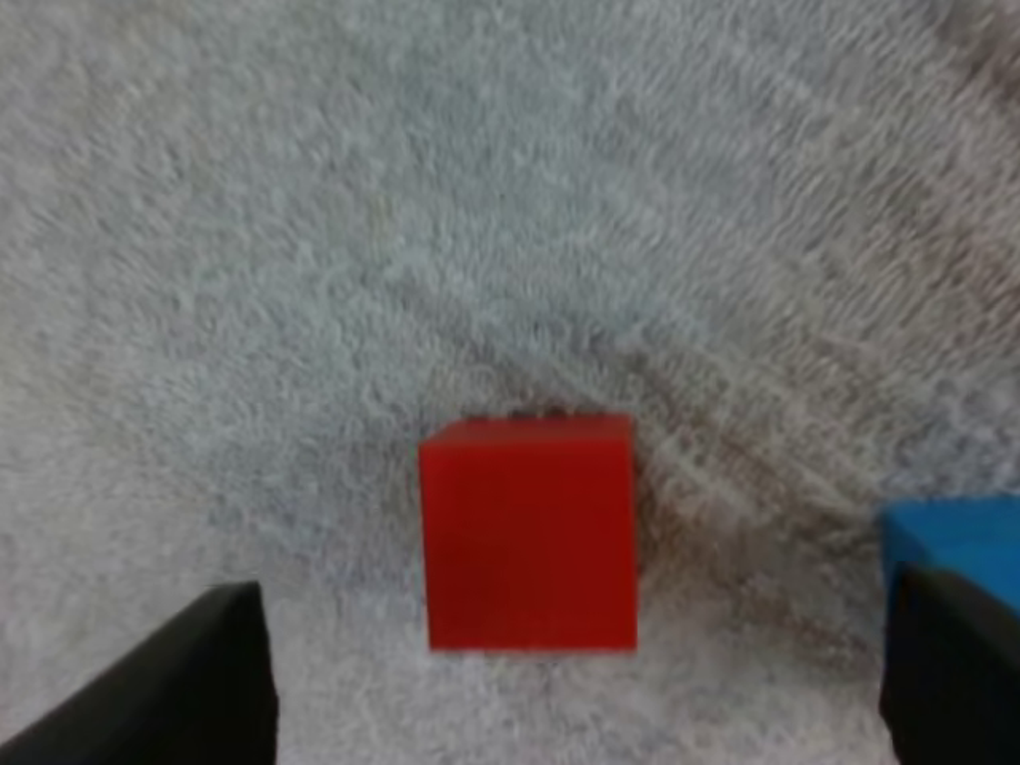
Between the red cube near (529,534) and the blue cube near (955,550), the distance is 7.8 cm.
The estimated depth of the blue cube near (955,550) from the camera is 17.7 cm.
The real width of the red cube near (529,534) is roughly 3.8 cm.
